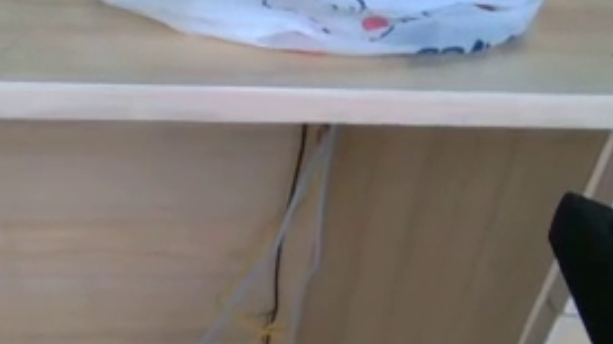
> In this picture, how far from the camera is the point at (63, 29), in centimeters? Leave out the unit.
38.5
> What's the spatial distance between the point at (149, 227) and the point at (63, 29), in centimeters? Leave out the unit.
57.7
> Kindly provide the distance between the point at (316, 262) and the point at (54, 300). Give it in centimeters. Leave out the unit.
37.1
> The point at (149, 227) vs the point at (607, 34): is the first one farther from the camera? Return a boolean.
true
